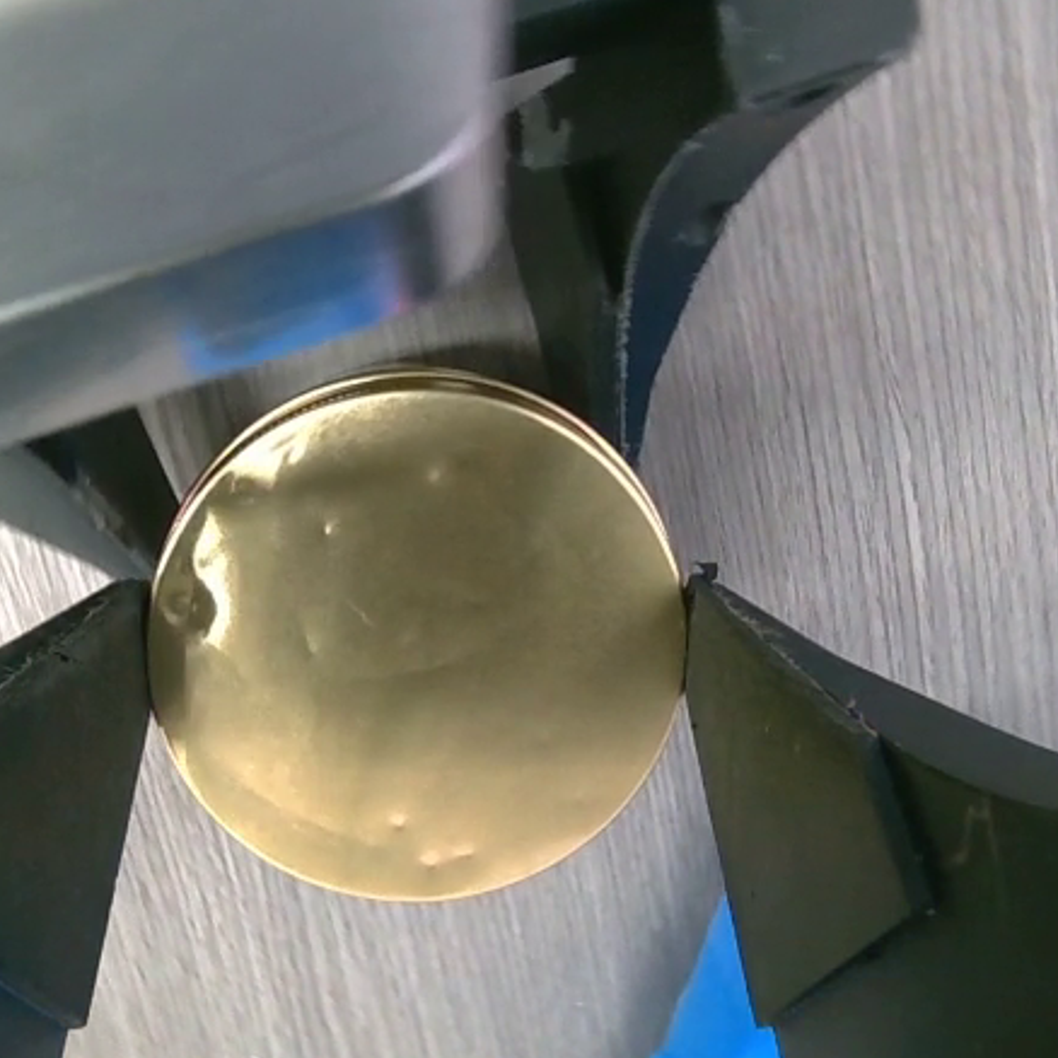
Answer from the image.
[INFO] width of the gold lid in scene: 0.079 meters.
